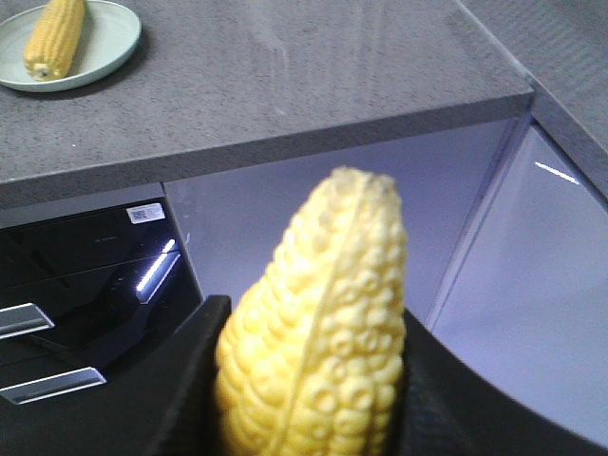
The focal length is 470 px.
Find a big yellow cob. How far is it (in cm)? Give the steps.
Pixel: (49, 51)
Endpoints: (34, 32), (77, 45)
Size in the image = sqrt((77 - 34)^2 + (45 - 32)^2) = 45 px
True size ≈ 5.6 cm
Distance = focal length * true size / size in the image = 470 * 5.6 / 45 = 58.5 cm
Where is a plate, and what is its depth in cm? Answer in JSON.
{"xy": [110, 33], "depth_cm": 65.9}
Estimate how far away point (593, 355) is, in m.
0.595
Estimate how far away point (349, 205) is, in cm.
8.4
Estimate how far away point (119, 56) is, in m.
0.586
